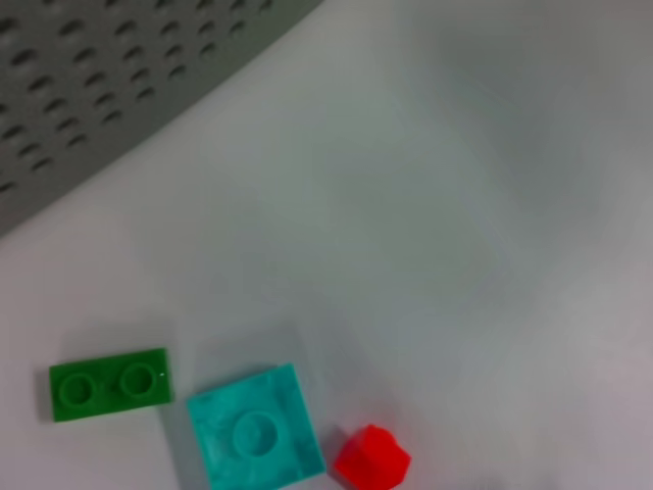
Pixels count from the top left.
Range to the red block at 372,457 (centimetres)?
17 centimetres, roughly.
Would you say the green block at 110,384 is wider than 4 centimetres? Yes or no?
No
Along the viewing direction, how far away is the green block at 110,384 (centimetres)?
17 centimetres, roughly.
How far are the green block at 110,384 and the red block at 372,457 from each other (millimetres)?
Close to 76 millimetres.
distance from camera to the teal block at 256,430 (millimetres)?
The teal block at 256,430 sits about 177 millimetres away.
